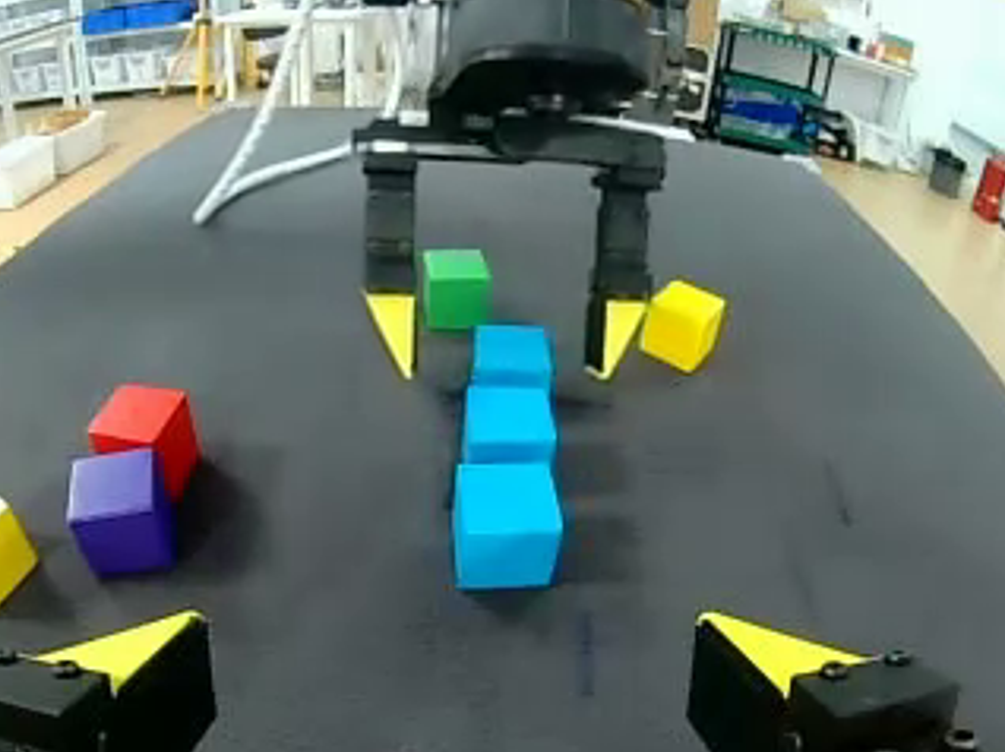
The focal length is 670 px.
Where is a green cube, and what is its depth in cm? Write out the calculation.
Pixel: (450, 273)
Edges: (458, 251), (458, 330)
Size in pixels = 330 - 251 = 79 px
Real size ≈ 4.0 cm
Depth = focal length · real size / size in pixels = 670 · 4.0 / 79 = 33.9 cm
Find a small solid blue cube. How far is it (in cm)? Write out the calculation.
Pixel: (507, 507)
Edges: (507, 466), (507, 586)
Size in pixels = 586 - 466 = 120 px
Real size ≈ 3.9 cm
Depth = focal length · real size / size in pixels = 670 · 3.9 / 120 = 21.8 cm
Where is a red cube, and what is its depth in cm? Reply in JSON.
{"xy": [143, 415], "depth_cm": 22.0}
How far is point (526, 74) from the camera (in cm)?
20.6
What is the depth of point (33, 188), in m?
2.479
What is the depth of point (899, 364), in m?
0.344
